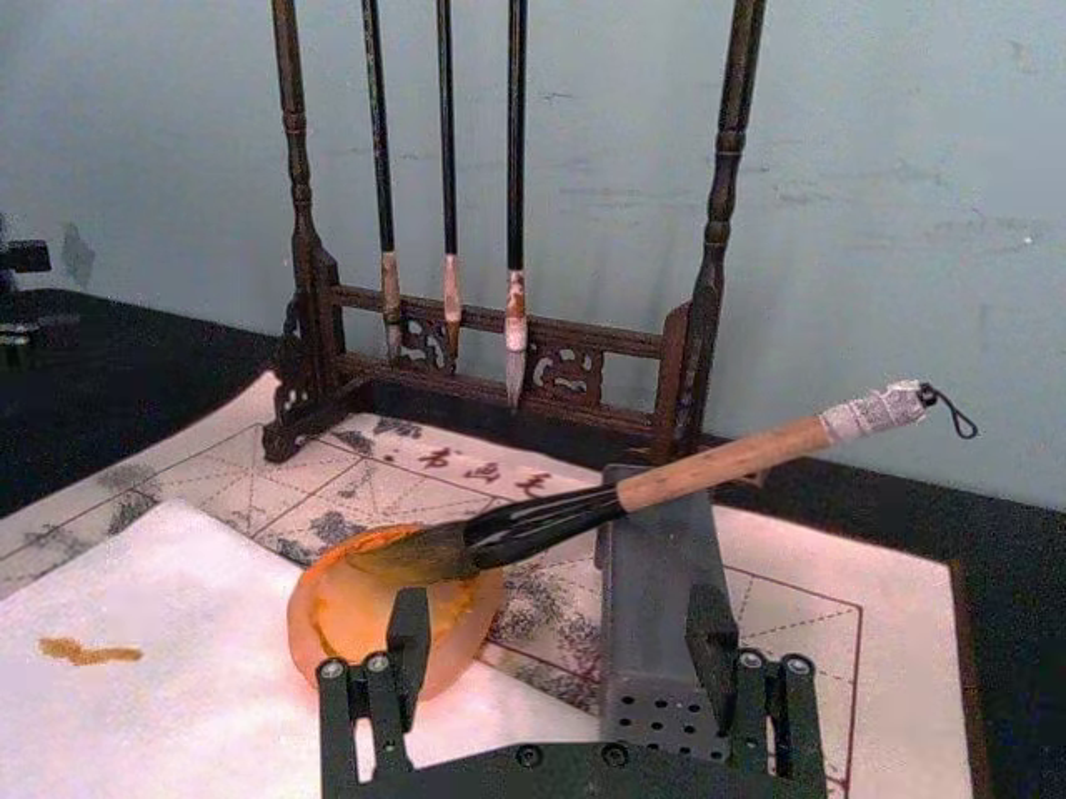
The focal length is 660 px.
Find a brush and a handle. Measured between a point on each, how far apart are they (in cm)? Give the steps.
Brush: pixel (453, 550), depth ≈ 26.6 cm
Handle: pixel (896, 406), depth ≈ 21.9 cm
Difference across the image ≈ 16.5 cm
Depth difference = 26.6 - 21.9 = 4.7 cm
Straight-line distance = √(difference across the image² + depth difference²) = √(16.5² + 4.7²) = 17.2 cm
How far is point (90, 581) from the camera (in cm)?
32.2
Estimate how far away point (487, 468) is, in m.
0.421
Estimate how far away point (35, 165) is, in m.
0.719
